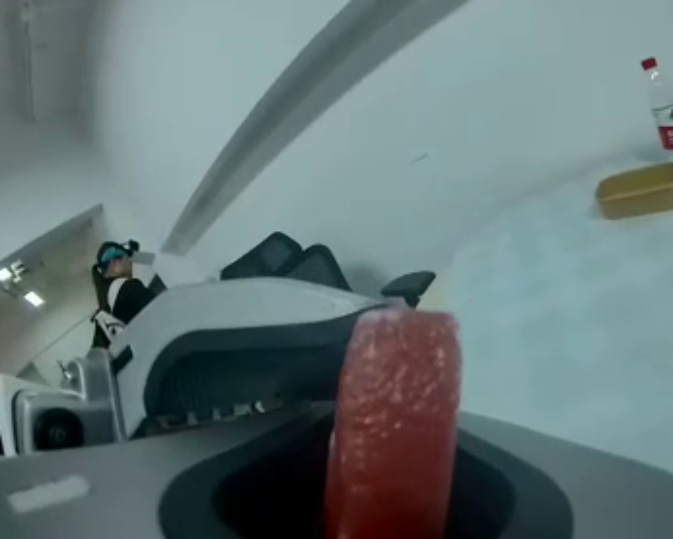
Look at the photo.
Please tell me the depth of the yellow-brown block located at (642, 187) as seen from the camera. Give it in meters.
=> About 0.367 meters
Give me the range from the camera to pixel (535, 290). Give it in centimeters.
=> About 41.1 centimeters
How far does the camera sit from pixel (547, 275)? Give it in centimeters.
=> About 41.9 centimeters
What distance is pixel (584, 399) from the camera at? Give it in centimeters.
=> About 22.2 centimeters
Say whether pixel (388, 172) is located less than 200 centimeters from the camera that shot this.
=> Yes
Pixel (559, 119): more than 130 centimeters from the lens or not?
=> No
